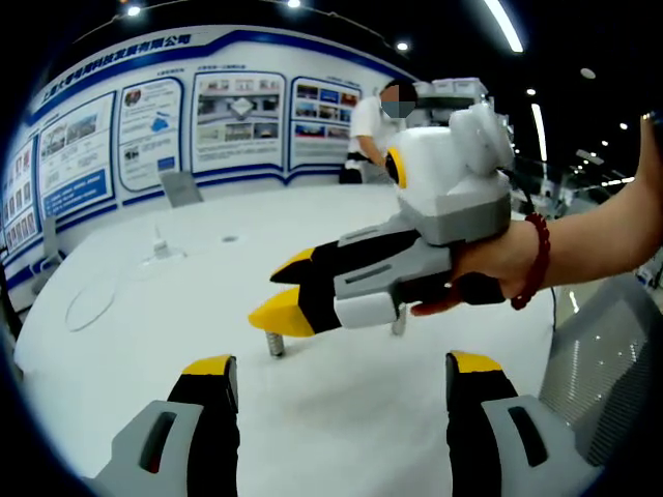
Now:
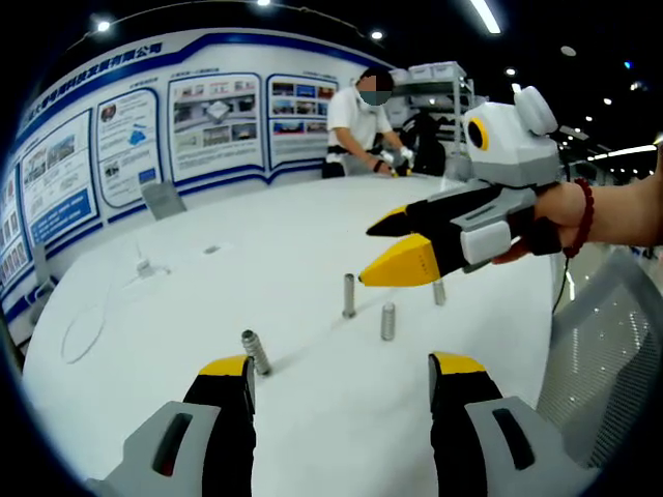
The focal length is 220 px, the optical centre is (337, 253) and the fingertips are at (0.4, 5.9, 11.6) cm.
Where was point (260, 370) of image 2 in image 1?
[274, 351]
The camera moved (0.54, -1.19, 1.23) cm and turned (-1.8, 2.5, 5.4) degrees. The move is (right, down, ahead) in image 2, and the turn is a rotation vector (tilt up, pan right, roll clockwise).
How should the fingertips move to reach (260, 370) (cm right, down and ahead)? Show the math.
In image 1: (274, 351)
Lens distortion: too large to triangulate
Depth by eye ≈ 18.4 cm
Right of the camera ≈ -7.5 cm
Down from the camera ≈ 11.4 cm
Offset = (right, down, depth) - fingertips = (-7.5, 11.4, 18.4) - (0.4, 5.9, 11.6) = (-7.9, 5.5, 6.8) cm
Between the fingers? no
